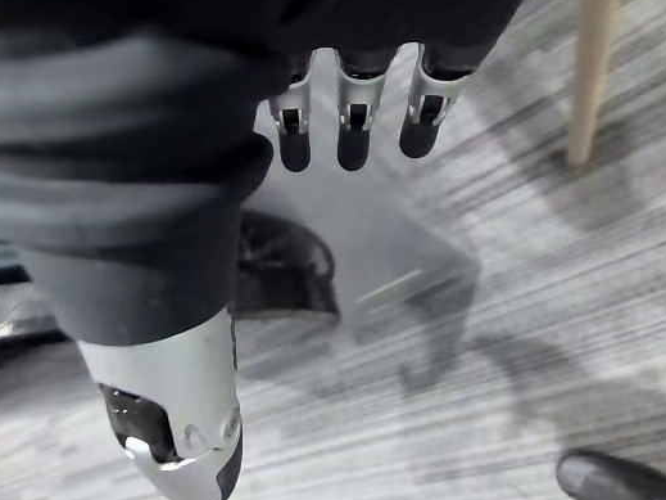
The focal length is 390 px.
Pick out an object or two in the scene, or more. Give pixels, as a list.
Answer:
- chair leg (592, 46)

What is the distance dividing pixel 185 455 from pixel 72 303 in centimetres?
5.3

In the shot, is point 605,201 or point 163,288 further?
point 605,201

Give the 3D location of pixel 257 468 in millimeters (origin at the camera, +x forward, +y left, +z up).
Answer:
(727, 144, -415)

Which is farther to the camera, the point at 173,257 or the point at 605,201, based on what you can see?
the point at 605,201

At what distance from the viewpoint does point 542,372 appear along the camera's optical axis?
53.0 centimetres

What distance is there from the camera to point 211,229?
0.215 ft

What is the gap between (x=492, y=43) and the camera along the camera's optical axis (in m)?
0.09

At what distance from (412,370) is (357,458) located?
17.3cm

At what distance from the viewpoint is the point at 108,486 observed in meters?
0.96

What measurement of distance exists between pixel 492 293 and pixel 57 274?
58.1cm

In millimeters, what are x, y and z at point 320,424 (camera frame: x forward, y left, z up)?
(674, 23, -304)

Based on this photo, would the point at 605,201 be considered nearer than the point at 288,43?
No

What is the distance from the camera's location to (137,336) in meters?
0.07

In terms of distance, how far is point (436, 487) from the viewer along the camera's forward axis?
0.57 metres

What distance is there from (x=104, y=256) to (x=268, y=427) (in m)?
0.75

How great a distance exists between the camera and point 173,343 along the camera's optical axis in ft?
0.25

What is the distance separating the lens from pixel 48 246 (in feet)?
0.19
